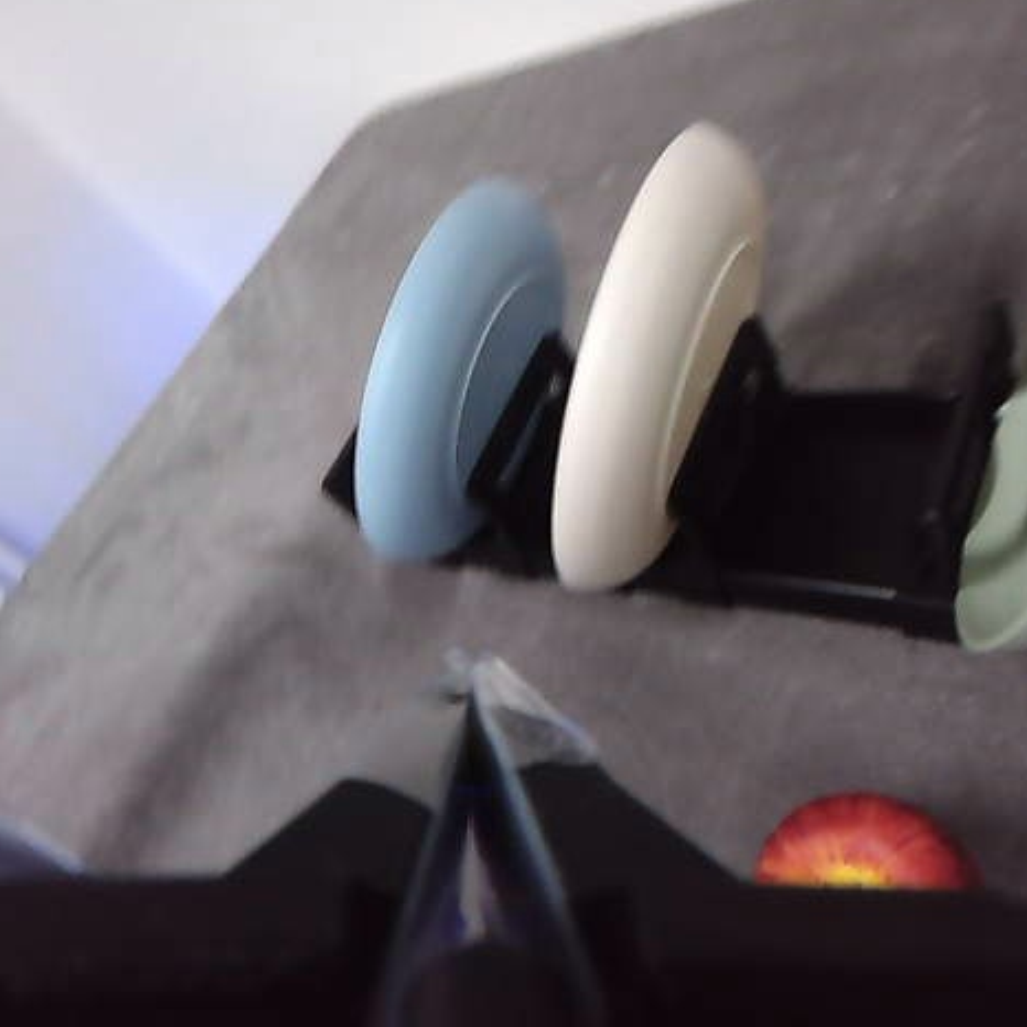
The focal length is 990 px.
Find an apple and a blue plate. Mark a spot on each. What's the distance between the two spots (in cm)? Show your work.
Apple: at (849, 838), depth ≈ 30.4 cm
Blue plate: at (479, 298), depth ≈ 43.1 cm
Difference in the image plane ≈ 22.1 cm
Depth difference = 43.1 − 30.4 = 12.7 cm
Straight-line distance = √(difference in the image plane² + depth difference²) = √(22.1² + 12.7²) = 25.5 cm
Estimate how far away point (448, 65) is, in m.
0.992
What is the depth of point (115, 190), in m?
1.436
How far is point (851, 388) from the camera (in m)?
0.492
